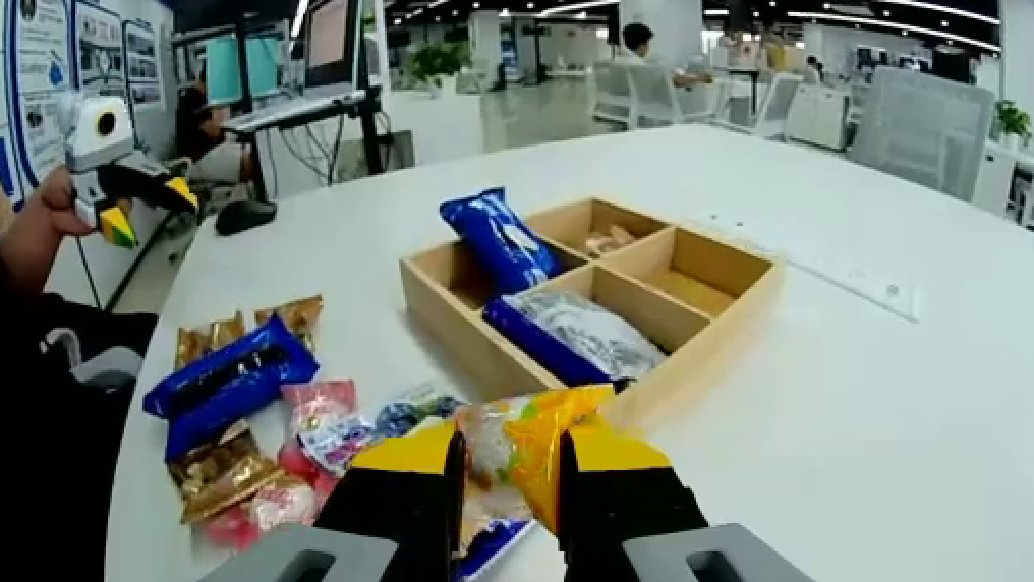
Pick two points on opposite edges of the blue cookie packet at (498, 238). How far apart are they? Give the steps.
Actual size ≈ 3.9 cm
Opposite edges: (477, 256), (520, 222)
Apparent size = √((520 - 477)² + (256 - 222)²) = 55 px
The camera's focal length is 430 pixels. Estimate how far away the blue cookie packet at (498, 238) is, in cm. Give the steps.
Depth = focal length × actual size / apparent size = 430 × 3.9 / 55 = 30.5 cm
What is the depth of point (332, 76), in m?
0.809
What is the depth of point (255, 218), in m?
0.525
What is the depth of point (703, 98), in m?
3.076
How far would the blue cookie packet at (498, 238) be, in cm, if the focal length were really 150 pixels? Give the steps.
Depth = focal length × actual size / apparent size = 150 × 3.9 / 55 = 10.6 cm
